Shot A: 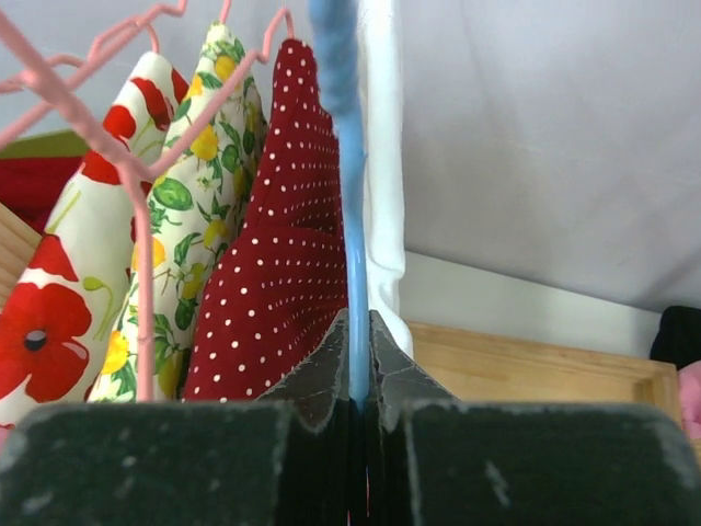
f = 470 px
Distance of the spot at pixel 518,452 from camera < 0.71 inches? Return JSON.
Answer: {"value": false}
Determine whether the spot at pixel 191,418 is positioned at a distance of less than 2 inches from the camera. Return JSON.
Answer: {"value": true}
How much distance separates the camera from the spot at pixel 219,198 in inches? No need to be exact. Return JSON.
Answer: {"value_in": 11}
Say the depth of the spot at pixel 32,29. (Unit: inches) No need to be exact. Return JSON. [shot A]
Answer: {"value_in": 20}
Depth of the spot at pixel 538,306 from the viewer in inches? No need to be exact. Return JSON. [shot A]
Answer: {"value_in": 24}
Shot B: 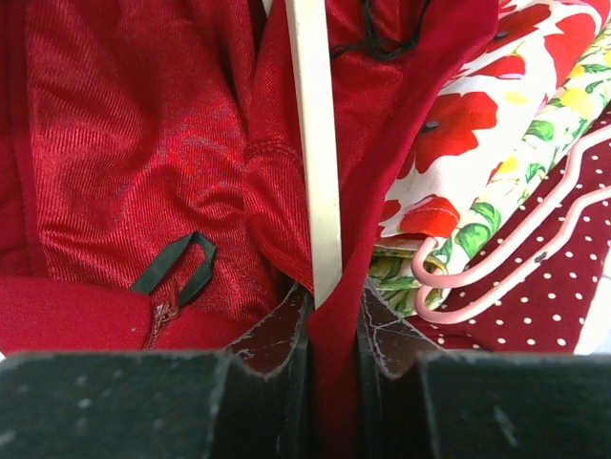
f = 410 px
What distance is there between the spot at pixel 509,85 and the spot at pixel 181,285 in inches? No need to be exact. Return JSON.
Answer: {"value_in": 7}
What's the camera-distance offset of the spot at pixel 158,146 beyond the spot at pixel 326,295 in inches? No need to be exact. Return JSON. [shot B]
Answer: {"value_in": 2}
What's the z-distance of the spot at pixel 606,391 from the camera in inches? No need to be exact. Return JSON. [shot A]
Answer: {"value_in": 22}
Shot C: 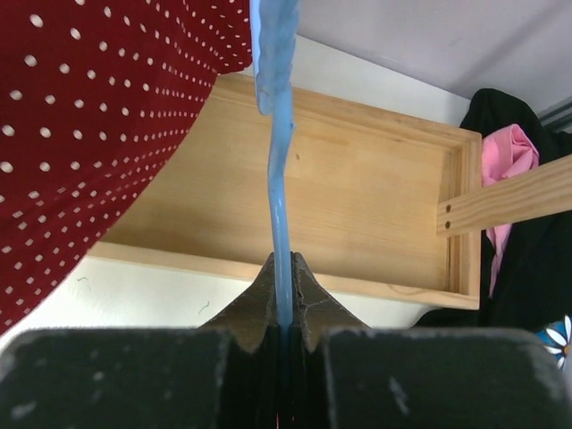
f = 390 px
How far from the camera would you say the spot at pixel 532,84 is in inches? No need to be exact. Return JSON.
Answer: {"value_in": 21}
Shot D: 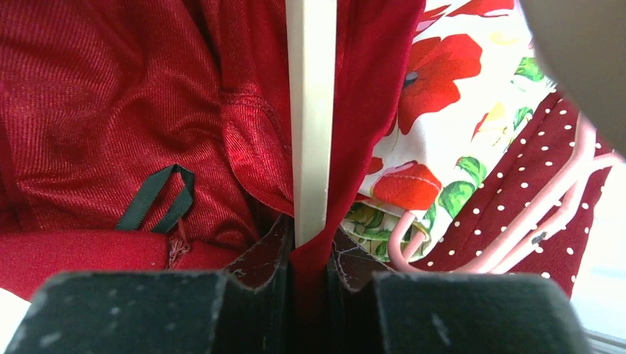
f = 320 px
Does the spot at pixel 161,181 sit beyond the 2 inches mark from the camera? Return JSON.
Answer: {"value": true}
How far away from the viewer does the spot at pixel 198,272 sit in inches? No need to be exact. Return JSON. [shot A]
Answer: {"value_in": 11}
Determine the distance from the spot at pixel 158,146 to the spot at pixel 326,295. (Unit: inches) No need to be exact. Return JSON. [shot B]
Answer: {"value_in": 3}
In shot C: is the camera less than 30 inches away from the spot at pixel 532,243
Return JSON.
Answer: {"value": true}
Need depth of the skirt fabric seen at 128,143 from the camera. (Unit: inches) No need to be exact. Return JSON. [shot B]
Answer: {"value_in": 6}
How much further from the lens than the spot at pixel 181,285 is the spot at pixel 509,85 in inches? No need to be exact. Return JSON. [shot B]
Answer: {"value_in": 2}
